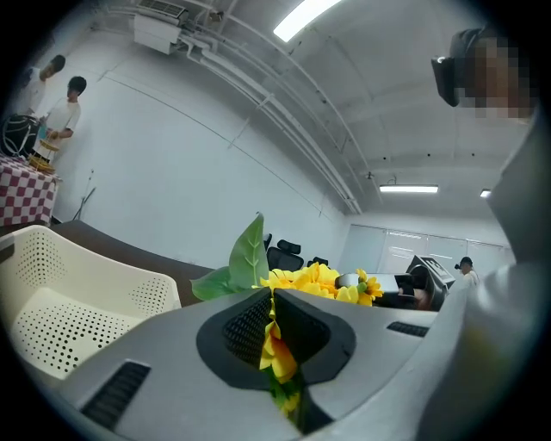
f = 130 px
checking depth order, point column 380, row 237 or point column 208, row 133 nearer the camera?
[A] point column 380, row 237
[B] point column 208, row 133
[B]
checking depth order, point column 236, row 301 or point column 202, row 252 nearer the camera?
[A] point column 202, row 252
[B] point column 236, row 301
[B]
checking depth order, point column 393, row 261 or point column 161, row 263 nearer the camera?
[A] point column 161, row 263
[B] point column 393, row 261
[A]
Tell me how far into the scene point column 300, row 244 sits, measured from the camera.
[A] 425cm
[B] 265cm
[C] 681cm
[B]
